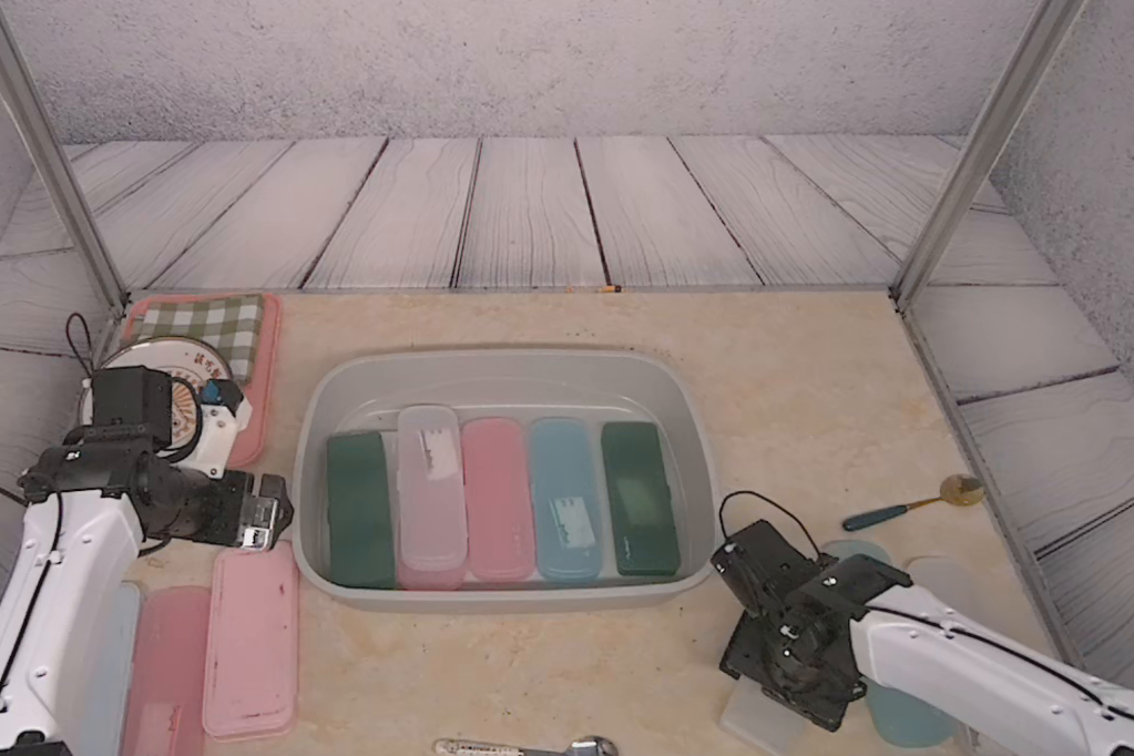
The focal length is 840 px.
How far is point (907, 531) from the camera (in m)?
0.981
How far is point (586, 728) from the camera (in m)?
0.841
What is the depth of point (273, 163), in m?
1.108
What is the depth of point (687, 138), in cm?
107.8
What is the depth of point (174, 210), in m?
1.164
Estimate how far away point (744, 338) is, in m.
1.183
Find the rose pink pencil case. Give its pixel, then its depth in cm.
(164, 732), 82.4 cm
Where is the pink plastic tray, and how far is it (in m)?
(257, 395), 1.110 m
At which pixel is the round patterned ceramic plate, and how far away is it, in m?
(185, 363), 1.121 m
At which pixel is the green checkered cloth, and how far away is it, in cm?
(227, 323), 118.5 cm
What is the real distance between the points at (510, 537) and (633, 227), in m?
0.493
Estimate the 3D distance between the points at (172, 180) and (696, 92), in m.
0.692
